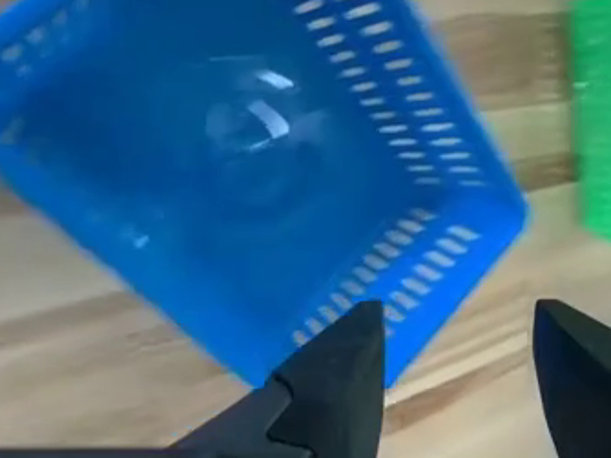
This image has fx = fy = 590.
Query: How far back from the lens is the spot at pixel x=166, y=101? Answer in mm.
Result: 214 mm
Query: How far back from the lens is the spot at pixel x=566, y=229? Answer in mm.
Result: 311 mm
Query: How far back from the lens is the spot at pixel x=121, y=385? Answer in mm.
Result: 231 mm
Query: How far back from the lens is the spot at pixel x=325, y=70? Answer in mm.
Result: 232 mm
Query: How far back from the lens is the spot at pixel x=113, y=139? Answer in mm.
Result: 211 mm
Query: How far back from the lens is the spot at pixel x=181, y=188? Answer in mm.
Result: 223 mm
